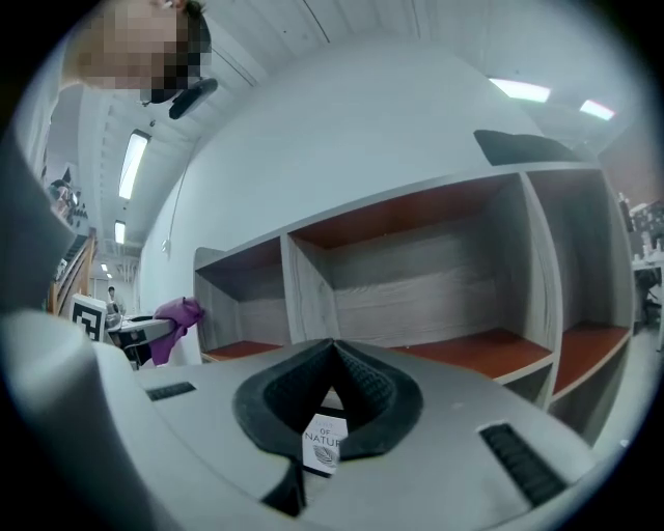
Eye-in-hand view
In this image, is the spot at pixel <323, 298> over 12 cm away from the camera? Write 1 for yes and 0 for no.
1

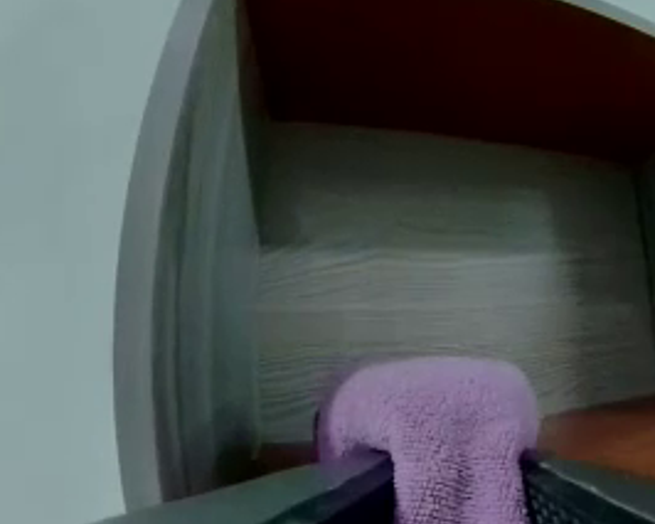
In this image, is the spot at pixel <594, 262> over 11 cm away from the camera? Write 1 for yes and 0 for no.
1

